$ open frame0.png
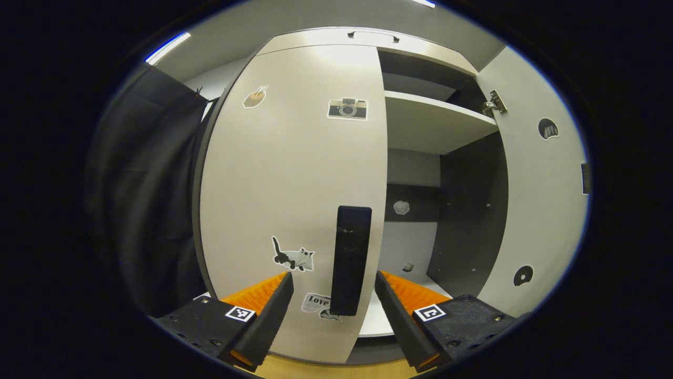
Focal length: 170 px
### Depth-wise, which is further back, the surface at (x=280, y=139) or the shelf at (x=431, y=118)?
the shelf at (x=431, y=118)

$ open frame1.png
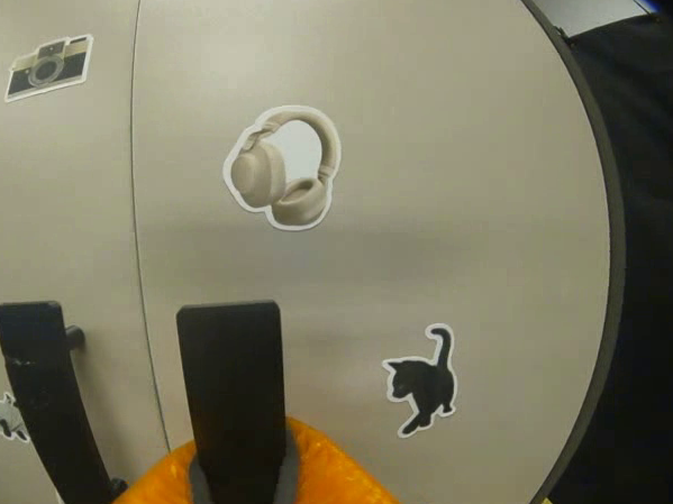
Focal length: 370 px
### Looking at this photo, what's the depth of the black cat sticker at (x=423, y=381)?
about 0.16 m

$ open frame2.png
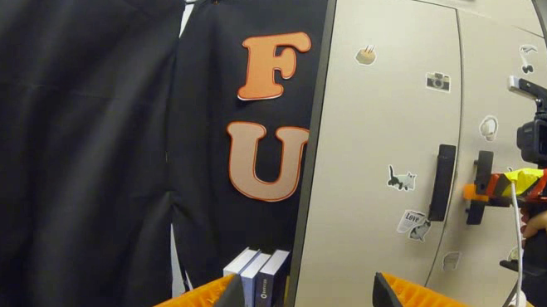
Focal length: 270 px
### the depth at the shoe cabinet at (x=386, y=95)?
about 0.42 m

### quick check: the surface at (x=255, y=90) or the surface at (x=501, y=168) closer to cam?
the surface at (x=501, y=168)

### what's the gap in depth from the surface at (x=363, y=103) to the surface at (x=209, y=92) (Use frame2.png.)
about 0.62 m

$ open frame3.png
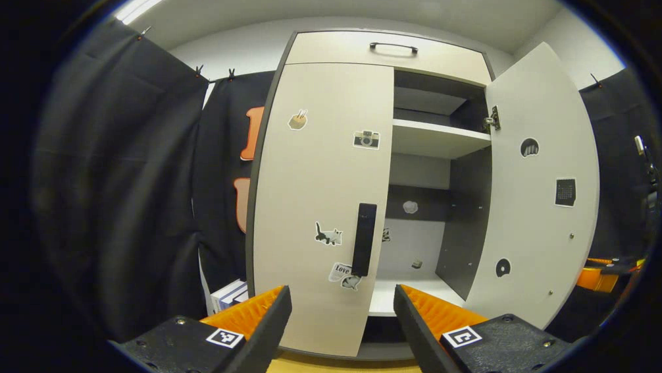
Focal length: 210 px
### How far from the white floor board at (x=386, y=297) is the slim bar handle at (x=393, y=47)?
about 0.71 m

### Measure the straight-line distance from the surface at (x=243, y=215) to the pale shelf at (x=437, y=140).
about 0.87 m

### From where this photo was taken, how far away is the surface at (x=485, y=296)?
about 0.29 m

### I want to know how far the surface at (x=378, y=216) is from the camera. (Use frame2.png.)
about 0.42 m

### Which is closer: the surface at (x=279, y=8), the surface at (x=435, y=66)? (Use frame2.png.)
the surface at (x=435, y=66)

